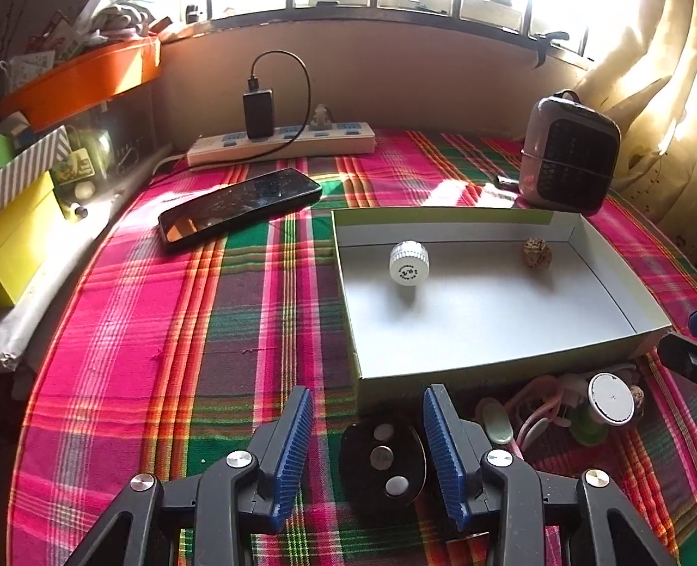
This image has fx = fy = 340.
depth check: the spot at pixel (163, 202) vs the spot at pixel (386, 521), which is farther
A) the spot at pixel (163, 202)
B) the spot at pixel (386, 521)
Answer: A
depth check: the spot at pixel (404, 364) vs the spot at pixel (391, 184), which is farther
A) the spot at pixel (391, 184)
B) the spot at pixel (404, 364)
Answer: A
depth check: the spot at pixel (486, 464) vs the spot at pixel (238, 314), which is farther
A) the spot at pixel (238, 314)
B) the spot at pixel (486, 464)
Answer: A
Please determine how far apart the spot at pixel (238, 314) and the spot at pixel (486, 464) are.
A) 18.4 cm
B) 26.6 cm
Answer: A
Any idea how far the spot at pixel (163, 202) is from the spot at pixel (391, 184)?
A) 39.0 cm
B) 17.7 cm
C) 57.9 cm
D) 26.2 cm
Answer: D
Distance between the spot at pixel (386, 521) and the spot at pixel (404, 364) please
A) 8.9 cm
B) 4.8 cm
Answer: A
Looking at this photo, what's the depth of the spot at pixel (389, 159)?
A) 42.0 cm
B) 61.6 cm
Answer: A
